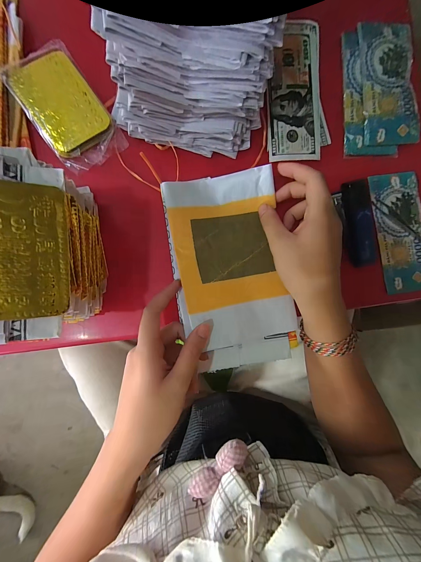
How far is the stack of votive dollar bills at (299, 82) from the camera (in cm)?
27.9
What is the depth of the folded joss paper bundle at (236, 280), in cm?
26.2
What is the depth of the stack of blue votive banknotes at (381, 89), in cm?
28.3
